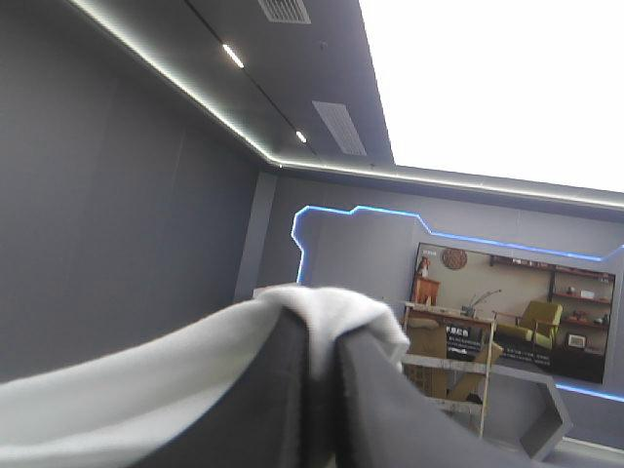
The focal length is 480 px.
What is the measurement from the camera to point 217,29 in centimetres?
296.1

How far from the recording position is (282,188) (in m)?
6.96

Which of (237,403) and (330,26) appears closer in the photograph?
(237,403)

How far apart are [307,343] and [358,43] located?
2.90 metres

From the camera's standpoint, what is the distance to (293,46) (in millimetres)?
3006

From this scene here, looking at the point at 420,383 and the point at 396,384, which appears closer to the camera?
the point at 396,384

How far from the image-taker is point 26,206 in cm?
299.5

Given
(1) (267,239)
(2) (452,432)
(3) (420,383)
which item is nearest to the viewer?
(2) (452,432)

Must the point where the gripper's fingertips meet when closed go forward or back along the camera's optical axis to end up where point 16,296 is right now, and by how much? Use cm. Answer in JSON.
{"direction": "forward", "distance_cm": 285.8}

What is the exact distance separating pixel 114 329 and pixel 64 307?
2.189 feet

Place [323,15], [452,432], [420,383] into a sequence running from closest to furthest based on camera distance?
[452,432] → [323,15] → [420,383]

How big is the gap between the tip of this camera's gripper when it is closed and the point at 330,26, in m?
2.75

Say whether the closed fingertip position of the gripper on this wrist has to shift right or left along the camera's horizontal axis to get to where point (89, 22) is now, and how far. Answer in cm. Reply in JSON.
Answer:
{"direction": "left", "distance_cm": 135.7}

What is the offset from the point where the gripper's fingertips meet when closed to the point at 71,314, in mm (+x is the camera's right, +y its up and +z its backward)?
(-1715, -706, -3355)

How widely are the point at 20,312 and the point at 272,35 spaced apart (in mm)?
2310

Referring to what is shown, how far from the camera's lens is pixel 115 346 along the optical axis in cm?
404.2

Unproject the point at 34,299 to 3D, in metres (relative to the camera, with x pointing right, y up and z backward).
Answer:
(-1.780, -0.570, -3.130)

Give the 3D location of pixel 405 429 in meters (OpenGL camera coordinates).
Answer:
(0.013, -0.031, -0.068)

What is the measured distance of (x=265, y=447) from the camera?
6.4cm

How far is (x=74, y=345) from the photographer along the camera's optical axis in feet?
11.62

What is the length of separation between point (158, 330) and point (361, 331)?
16.224ft

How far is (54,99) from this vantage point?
311.2 centimetres

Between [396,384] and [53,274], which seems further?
[53,274]

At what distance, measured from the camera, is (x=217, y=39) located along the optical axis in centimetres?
310.5

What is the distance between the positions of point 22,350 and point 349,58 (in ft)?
9.08

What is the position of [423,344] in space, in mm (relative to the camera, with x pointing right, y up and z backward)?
(1100, -1305, -4731)

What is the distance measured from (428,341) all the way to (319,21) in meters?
3.31
